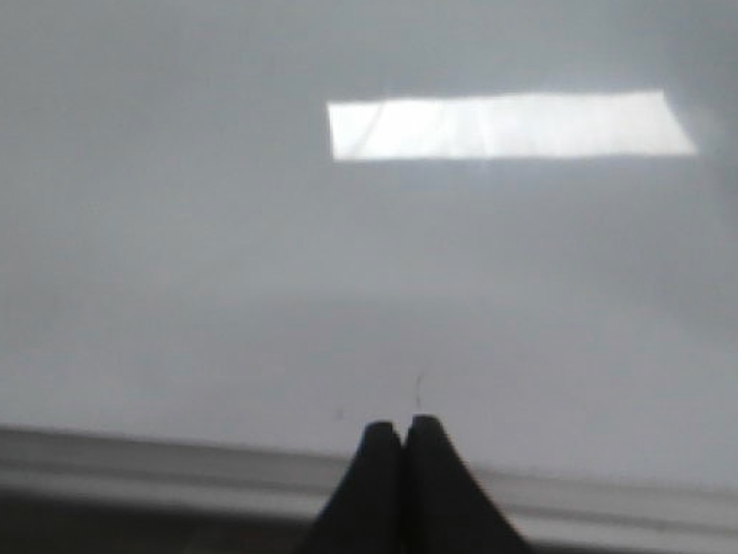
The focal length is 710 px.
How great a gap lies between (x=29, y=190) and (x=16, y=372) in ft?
0.193

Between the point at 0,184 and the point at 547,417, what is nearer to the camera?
the point at 547,417

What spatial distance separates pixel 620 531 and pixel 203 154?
0.165 meters

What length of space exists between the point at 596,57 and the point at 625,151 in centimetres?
3.3

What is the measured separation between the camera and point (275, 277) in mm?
215

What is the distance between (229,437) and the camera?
0.200m

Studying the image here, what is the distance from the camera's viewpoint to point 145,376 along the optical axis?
0.691ft

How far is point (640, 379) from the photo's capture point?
0.625 feet

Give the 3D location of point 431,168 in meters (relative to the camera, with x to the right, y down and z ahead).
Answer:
(0.020, -0.034, 0.219)

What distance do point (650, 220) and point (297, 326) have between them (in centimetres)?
10.8

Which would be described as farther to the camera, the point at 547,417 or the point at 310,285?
the point at 310,285

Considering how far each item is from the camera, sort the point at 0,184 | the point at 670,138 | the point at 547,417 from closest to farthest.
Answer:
the point at 547,417, the point at 670,138, the point at 0,184

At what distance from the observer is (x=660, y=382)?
0.189 meters

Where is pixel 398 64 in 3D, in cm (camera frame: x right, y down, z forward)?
(1.0, -6.9, 23.1)

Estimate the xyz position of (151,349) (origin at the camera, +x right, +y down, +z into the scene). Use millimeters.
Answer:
(-64, 21, 213)

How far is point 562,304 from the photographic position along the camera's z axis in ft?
0.658

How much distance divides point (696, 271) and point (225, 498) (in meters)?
0.145

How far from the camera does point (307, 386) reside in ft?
0.665

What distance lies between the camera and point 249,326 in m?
0.211

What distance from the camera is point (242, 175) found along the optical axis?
22.7 cm

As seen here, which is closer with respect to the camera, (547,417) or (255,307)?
(547,417)

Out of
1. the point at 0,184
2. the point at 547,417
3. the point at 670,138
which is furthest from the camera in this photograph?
the point at 0,184
